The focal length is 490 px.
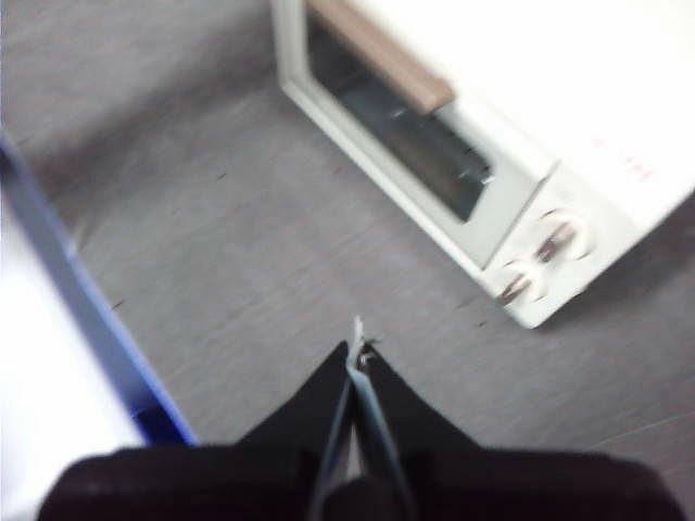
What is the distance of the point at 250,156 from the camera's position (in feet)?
1.703

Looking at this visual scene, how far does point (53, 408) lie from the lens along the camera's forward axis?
1.301ft

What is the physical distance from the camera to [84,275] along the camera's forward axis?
45.0 centimetres

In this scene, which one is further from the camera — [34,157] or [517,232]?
[34,157]

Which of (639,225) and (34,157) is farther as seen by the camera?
(34,157)

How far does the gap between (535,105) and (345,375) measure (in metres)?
0.251

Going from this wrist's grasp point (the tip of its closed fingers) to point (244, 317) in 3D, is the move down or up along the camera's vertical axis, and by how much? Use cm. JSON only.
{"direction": "down", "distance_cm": 2.7}

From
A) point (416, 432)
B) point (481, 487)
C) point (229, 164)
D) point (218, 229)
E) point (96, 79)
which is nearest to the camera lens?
point (481, 487)

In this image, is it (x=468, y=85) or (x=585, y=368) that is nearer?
(x=468, y=85)

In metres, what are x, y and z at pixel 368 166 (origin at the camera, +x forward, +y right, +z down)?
(0.488, 0.013, -0.092)

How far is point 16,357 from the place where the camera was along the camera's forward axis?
41.2 cm

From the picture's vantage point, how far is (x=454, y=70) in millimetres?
315

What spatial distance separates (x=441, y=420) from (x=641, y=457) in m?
0.413

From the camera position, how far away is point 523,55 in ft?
1.038

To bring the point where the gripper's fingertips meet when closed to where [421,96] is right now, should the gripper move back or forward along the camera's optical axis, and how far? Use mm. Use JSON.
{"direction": "forward", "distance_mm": 182}

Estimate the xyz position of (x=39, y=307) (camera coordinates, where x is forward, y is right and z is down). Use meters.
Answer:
(0.432, -0.278, 0.043)

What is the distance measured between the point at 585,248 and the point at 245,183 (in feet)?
1.079

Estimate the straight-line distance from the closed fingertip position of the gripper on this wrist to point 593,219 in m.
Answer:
0.225

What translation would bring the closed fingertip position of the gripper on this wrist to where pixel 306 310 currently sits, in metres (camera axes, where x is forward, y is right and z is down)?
(0.314, -0.045, 0.022)

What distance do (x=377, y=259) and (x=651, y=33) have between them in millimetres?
277

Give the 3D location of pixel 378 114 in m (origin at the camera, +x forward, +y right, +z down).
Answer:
(0.419, 0.019, -0.124)

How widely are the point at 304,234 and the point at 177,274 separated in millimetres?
124

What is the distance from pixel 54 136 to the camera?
0.515 m

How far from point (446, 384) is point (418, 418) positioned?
0.355 metres

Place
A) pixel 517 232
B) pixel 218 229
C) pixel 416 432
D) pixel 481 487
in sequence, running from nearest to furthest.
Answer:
1. pixel 481 487
2. pixel 416 432
3. pixel 517 232
4. pixel 218 229

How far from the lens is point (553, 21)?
1.092 feet

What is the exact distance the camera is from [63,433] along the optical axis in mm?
389
